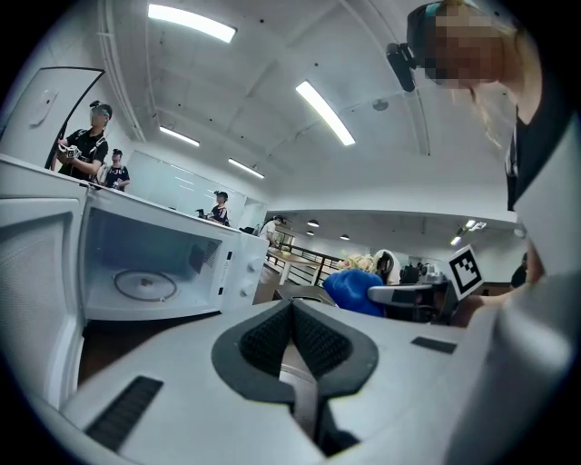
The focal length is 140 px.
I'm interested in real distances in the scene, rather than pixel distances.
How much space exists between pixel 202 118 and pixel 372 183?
4873mm

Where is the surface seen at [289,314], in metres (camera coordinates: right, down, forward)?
(0.000, 0.066, 0.098)

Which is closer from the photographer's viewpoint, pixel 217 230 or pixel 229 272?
pixel 217 230

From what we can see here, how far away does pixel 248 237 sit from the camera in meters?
0.364

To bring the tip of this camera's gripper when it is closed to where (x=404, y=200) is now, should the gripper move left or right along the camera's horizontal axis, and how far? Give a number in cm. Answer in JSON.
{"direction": "right", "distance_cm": 198.9}

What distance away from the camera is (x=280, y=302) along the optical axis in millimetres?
101

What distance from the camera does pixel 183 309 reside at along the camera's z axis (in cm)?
25.6

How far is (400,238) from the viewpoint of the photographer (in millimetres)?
3388

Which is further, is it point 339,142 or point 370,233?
point 370,233

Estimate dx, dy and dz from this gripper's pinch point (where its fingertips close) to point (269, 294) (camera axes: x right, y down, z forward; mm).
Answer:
(-108, 255, 521)

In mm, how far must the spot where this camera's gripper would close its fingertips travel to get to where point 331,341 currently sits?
52

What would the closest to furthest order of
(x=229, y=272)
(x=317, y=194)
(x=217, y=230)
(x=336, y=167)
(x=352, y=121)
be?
(x=217, y=230) < (x=229, y=272) < (x=352, y=121) < (x=336, y=167) < (x=317, y=194)

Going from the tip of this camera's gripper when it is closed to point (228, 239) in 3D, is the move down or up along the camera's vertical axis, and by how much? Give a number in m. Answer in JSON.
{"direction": "up", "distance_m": 0.034}

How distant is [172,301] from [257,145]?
4837mm

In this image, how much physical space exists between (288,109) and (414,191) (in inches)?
119.05

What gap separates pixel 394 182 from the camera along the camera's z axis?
7.046ft

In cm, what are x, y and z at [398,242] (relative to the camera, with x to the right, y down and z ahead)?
(320.8, 33.0, 342.6)

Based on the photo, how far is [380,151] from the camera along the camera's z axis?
7.767ft

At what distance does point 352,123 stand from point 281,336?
325.7 centimetres

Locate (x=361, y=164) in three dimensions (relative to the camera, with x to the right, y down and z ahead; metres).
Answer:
(1.730, -1.611, 2.871)

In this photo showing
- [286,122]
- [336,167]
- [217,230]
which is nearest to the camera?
[217,230]

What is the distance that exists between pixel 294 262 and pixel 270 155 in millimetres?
3742

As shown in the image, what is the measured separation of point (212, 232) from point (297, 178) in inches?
203.13

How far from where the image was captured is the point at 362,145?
8.331 ft

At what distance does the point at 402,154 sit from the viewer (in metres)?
2.029

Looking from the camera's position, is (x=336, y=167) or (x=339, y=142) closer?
(x=339, y=142)

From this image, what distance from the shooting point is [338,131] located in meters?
1.794
